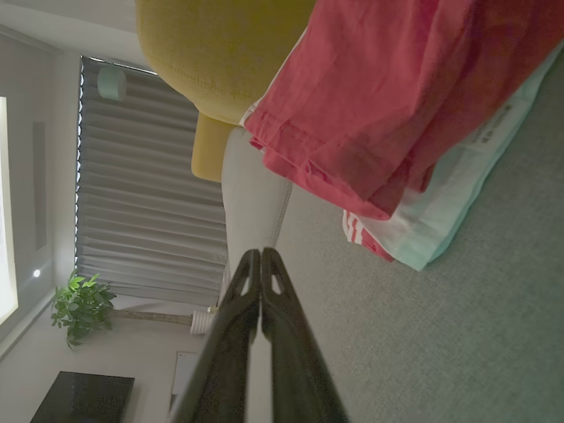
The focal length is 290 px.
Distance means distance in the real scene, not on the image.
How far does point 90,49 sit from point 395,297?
350.4 cm

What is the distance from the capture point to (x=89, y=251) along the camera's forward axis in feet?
12.370

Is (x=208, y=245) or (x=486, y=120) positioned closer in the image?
(x=486, y=120)

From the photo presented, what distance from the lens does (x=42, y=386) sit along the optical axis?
2343 millimetres

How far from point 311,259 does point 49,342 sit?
386.8cm

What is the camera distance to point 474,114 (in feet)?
0.416

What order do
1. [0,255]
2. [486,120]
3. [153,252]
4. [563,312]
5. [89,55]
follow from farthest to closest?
1. [153,252]
2. [89,55]
3. [0,255]
4. [486,120]
5. [563,312]

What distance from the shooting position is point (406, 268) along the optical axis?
174mm

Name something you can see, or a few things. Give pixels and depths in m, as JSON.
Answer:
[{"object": "garment", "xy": [380, 100], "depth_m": 0.146}]

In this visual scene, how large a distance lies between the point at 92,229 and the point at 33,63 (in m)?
1.982

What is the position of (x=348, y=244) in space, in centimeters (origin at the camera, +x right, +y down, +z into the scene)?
(5.2, 2.7, 23.3)

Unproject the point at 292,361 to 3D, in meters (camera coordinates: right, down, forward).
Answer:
(0.002, 0.032, 0.061)

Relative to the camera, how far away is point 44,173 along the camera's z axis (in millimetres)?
3226

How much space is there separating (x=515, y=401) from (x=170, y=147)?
3944 millimetres

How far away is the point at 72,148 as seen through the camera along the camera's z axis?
11.103 feet

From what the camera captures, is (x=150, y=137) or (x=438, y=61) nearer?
(x=438, y=61)

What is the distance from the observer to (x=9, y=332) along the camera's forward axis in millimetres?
2731

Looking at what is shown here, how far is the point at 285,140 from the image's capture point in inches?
6.92
